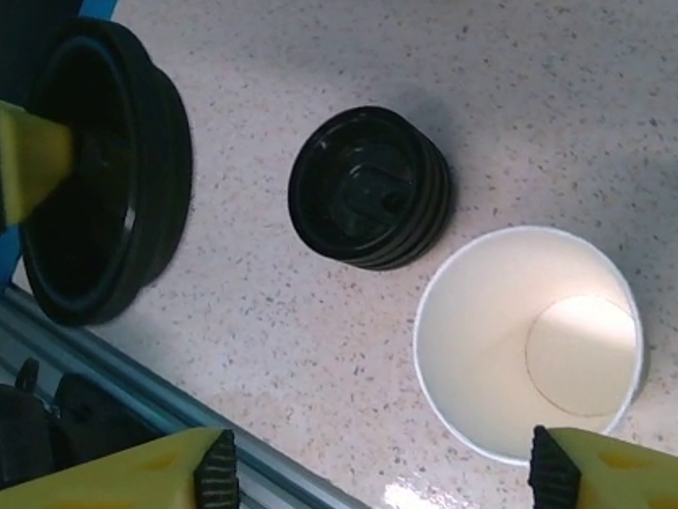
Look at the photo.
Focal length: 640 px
<question>what is distance of pixel [582, 304] to the camera</question>
<answer>32.5 cm from the camera.</answer>
<question>How much distance separates the camera from pixel [156, 256]?</question>
<answer>The camera is 16.8 cm from pixel [156, 256].</answer>
<question>Is the distance from the camera to pixel [20, 379] smaller than the distance from the camera to pixel [659, 158]? True or false?</question>
<answer>false</answer>
